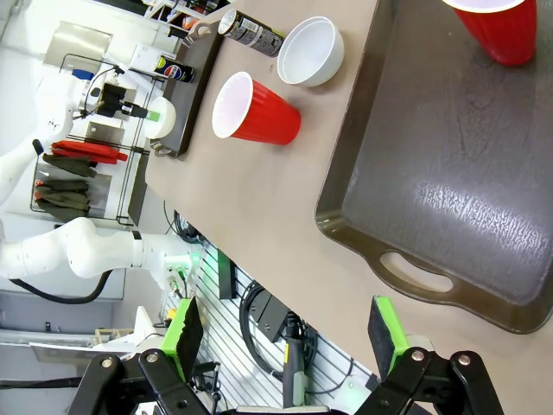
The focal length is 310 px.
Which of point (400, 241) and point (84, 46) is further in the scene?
point (84, 46)

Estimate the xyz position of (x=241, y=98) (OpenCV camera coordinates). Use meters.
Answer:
(-0.057, -0.166, 0.430)

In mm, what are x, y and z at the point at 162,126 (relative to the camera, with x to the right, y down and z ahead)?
(-318, -235, 778)

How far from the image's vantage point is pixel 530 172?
0.219 m

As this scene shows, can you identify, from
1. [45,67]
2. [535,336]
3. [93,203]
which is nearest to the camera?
[535,336]

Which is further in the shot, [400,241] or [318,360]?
[318,360]

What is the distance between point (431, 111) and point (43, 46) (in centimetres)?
403.6

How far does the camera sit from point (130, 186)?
3784 millimetres

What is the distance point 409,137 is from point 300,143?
180 millimetres

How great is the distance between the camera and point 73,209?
3324 mm

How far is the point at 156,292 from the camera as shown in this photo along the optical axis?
3.101 metres

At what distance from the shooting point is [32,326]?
10.672 ft

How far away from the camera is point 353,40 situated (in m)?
0.396

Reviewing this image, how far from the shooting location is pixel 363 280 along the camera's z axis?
1.153 feet

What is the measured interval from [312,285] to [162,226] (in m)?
2.956

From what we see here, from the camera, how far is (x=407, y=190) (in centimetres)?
32.0

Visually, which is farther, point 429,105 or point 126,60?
point 126,60

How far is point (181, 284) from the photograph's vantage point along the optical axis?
93.9 cm

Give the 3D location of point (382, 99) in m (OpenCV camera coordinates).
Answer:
(0.124, -0.140, 0.353)

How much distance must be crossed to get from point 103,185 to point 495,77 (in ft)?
13.688

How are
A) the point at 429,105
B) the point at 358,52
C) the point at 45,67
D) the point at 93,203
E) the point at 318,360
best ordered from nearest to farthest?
the point at 429,105, the point at 358,52, the point at 318,360, the point at 45,67, the point at 93,203

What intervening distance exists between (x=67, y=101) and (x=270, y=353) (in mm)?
798

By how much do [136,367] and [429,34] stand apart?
0.412m
